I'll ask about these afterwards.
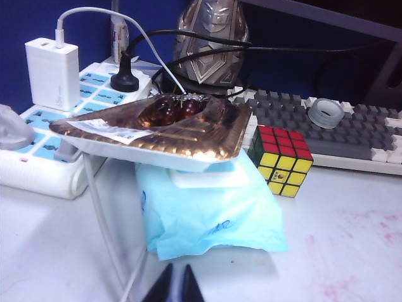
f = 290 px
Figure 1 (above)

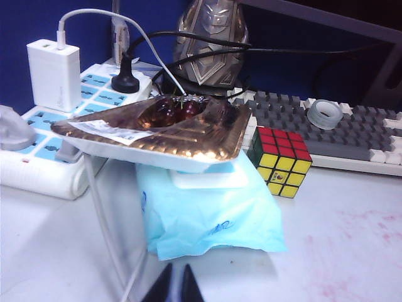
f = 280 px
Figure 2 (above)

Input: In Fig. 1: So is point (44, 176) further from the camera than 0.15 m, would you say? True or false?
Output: True.
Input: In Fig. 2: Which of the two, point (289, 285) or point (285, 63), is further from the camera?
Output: point (285, 63)
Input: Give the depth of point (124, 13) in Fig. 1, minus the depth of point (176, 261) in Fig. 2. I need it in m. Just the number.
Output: 0.303
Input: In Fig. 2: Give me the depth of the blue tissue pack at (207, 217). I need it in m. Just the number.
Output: 0.228
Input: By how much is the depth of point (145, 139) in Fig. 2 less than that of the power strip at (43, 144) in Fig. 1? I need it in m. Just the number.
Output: 0.085
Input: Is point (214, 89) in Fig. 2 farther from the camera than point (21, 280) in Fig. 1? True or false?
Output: True.
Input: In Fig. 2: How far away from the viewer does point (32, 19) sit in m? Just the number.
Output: 0.313
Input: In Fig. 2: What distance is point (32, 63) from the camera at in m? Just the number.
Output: 0.303
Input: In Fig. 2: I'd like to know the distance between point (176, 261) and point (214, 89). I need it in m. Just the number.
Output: 0.314
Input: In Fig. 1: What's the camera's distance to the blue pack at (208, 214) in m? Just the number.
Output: 0.229
